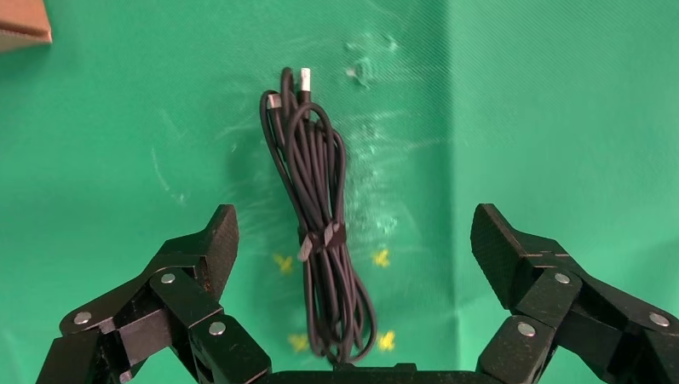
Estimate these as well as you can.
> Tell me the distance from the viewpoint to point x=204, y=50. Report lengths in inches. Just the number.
8.3
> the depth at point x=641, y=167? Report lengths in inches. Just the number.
8.4
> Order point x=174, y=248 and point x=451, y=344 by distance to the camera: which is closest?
point x=174, y=248
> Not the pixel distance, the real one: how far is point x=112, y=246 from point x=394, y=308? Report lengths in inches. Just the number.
7.6
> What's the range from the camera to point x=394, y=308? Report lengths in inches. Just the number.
9.6
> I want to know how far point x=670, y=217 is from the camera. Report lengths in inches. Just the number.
8.7
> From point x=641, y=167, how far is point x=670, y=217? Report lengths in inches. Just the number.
1.5
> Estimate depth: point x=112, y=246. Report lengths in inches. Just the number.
9.7
